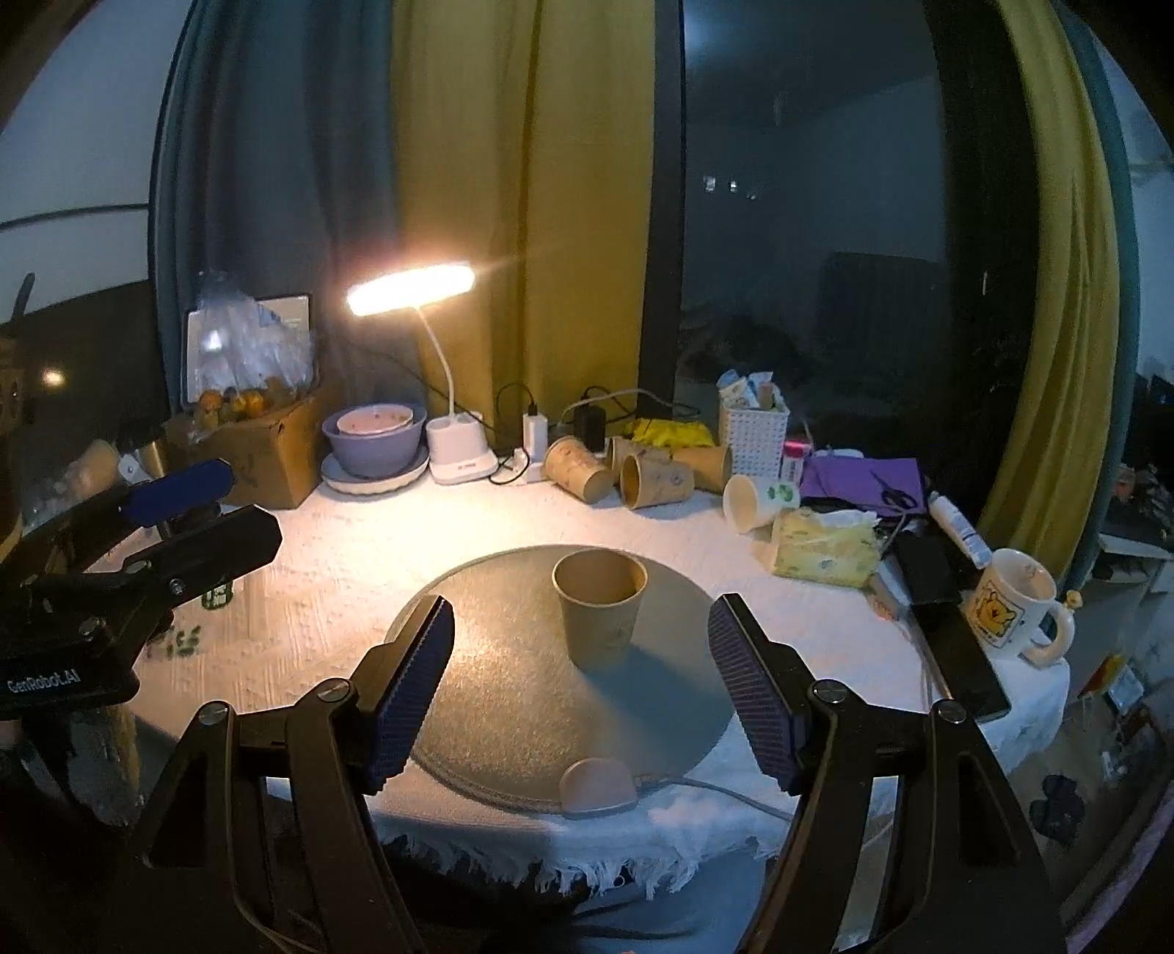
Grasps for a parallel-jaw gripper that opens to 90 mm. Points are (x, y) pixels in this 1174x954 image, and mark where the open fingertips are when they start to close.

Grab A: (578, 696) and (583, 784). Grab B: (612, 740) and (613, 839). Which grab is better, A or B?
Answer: B

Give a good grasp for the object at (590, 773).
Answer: [[586, 740], [610, 837]]

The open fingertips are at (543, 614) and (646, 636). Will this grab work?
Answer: Yes

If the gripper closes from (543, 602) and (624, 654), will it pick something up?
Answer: Yes

